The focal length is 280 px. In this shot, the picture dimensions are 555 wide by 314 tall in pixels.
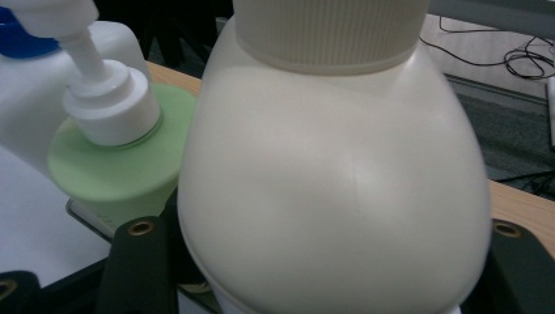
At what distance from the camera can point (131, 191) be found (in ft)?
0.399

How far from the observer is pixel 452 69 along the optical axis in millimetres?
1486

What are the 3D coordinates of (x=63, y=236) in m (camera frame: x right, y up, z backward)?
(-0.228, -0.084, -0.302)

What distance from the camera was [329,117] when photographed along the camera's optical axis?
0.062 meters

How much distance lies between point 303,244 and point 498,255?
0.164 feet

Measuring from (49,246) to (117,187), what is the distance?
0.256 m

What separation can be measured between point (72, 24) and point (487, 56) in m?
1.971

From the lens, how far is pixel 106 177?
12.5 cm

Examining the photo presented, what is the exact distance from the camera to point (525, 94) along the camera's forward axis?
1373 mm

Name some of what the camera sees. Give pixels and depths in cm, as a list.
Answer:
- blue cap (22,39): 14.1 cm
- green pump bottle (118,177): 12.5 cm

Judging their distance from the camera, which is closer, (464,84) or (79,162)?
(79,162)

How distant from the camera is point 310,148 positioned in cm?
5.9

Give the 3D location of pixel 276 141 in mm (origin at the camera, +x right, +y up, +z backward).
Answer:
(0, 3, -61)

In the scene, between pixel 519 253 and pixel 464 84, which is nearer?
pixel 519 253

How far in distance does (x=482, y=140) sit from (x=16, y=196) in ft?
4.890

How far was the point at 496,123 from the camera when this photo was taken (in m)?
1.268

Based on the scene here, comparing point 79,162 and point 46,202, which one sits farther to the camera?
point 46,202

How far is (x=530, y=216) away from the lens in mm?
333
